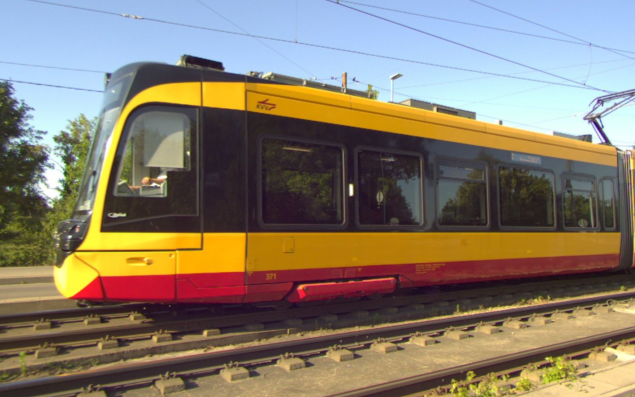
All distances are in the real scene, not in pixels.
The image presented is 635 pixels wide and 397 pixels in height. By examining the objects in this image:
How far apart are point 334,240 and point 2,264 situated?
1119 cm

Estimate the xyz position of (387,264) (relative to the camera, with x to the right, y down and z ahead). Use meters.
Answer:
(1.15, 1.05, 7.31)

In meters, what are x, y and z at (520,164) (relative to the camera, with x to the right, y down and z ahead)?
(4.22, -0.67, 9.55)

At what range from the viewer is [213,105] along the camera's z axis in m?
5.82

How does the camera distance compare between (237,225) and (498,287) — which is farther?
(498,287)

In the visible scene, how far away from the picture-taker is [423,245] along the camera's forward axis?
25.6 ft

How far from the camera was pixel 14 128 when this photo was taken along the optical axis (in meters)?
13.4

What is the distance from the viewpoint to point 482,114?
965 centimetres

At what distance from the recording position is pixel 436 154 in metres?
8.09

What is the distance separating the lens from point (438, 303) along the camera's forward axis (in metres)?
8.36

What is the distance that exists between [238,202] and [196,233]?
0.68m

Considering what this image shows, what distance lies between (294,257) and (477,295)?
4.78m

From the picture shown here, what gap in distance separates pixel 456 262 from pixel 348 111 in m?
3.47

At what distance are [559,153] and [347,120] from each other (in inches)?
240

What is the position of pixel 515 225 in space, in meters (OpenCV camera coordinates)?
(4.10, 0.56, 9.47)

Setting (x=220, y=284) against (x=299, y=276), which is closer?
(x=220, y=284)

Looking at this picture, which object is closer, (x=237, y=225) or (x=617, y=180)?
(x=237, y=225)

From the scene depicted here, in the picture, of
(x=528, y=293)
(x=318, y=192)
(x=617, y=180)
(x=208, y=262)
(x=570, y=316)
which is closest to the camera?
(x=208, y=262)

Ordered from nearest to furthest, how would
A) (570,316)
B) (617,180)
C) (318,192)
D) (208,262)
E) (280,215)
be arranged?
(208,262) → (280,215) → (318,192) → (570,316) → (617,180)

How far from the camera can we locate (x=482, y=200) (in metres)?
12.5

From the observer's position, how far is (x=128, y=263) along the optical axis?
5.28 meters

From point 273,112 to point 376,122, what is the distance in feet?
6.63

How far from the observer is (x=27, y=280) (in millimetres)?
10809
